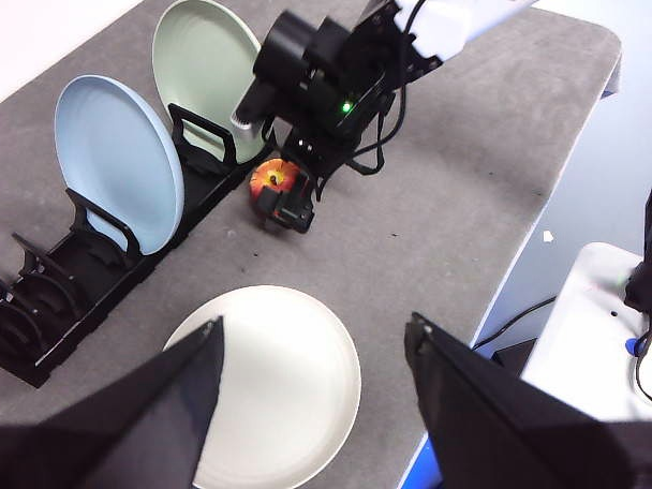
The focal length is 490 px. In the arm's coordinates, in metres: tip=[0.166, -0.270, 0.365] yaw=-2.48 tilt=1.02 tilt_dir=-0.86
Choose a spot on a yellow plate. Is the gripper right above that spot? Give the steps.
Yellow plate: pixel (278, 387)
Going straight down, the gripper lands: below the picture
Error right in the picture: about -0.067 m
Error up in the picture: about 0.116 m
Picture right, in the arm's axes = (cos(yaw), sin(yaw)) = (cos(-2.48), sin(-2.48)) = (-0.789, -0.614)
Picture up, in the arm's axes = (-sin(yaw), cos(yaw)) = (0.614, -0.789)
Move = error right * picture right + error up * picture up = -0.067 * (-0.789, -0.614) + 0.116 * (0.614, -0.789) = (0.124, -0.050) m
Goal = tip + move = (0.166, -0.270) + (0.124, -0.050) = (0.290, -0.320) m
Length of the move = sqrt(0.124^2 + (-0.050)^2) = 0.134 m
Lined up (within 0.02 m)? 0.134 >= 0.02, so no
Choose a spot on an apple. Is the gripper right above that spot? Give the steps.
Apple: pixel (275, 173)
Going straight down, the gripper lands: below the picture
Error right in the picture: about -0.069 m
Error up in the picture: about 0.340 m
Picture right, in the arm's axes = (cos(yaw), sin(yaw)) = (cos(-2.48), sin(-2.48)) = (-0.789, -0.614)
Picture up, in the arm's axes = (-sin(yaw), cos(yaw)) = (0.614, -0.789)
Move = error right * picture right + error up * picture up = -0.069 * (-0.789, -0.614) + 0.340 * (0.614, -0.789) = (0.263, -0.226) m
Goal = tip + move = (0.166, -0.270) + (0.263, -0.226) = (0.429, -0.496) m
Length of the move = sqrt(0.263^2 + (-0.226)^2) = 0.347 m
Lined up (within 0.02 m)? 0.347 >= 0.02, so no
